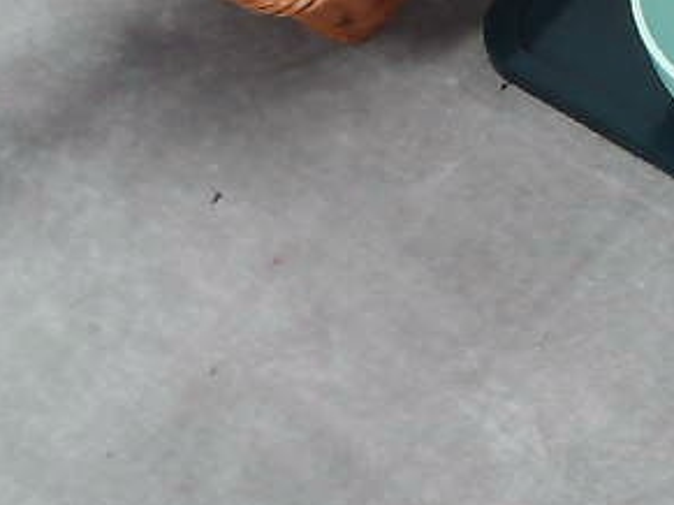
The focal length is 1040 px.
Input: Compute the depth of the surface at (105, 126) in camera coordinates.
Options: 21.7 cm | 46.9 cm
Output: 46.9 cm
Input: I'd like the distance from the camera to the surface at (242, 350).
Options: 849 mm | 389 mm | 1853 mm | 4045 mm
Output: 389 mm
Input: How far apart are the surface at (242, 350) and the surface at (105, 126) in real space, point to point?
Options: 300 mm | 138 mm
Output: 138 mm
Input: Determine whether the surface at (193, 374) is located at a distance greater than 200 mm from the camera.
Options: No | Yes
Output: Yes
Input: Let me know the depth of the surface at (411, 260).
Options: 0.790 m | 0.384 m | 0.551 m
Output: 0.384 m
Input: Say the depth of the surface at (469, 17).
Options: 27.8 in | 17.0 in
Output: 17.0 in
